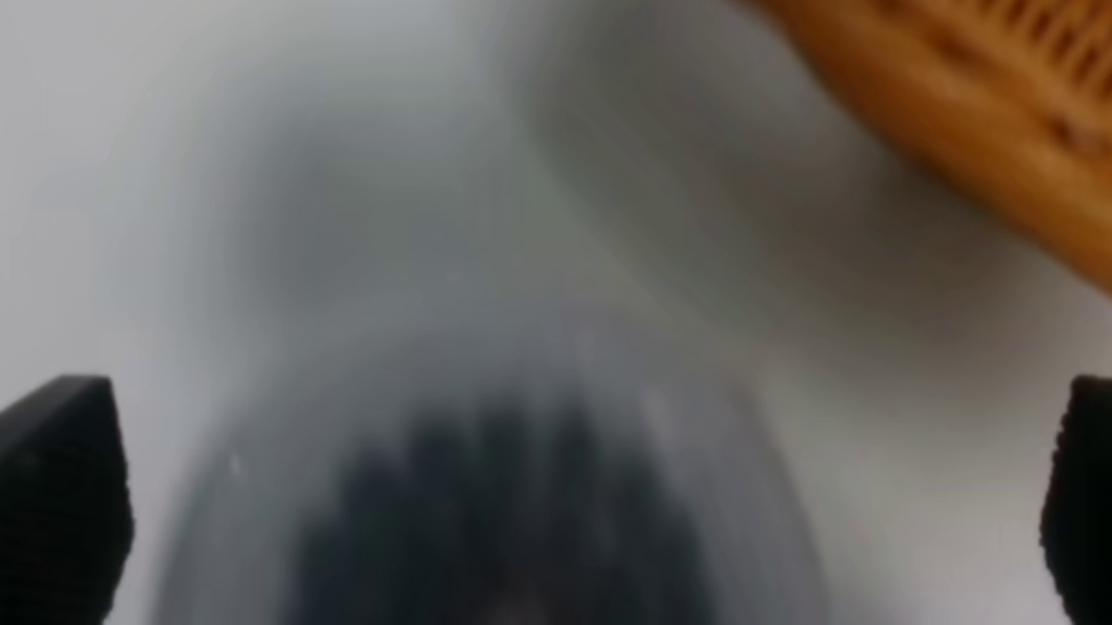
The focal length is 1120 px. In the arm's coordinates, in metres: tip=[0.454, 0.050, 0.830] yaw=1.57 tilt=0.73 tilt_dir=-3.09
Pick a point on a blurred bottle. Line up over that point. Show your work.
Blurred bottle: pixel (494, 479)
Spot straight below the gripper: (589, 509)
Offset right in the image: about -0.017 m
Offset up in the image: about 0.006 m
Image right, in the arm's axes = (cos(yaw), sin(yaw)) = (cos(1.57), sin(1.57)) = (0.001, 1.000)
Image up, in the arm's axes = (-sin(yaw), cos(yaw)) = (-1.000, 0.001)
Move = offset right * image right + offset up * image up = -0.017 * (0.001, 1.000) + 0.006 * (-1.000, 0.001) = (-0.006, -0.017) m
Goal = tip + move = (0.454, 0.050) + (-0.006, -0.017) = (0.448, 0.033) m
Distance to move = sqrt((-0.006)^2 + (-0.017)^2) = 0.018 m
Lined up to begin with (within 0.02 m)? 0.018 < 0.02, so yes
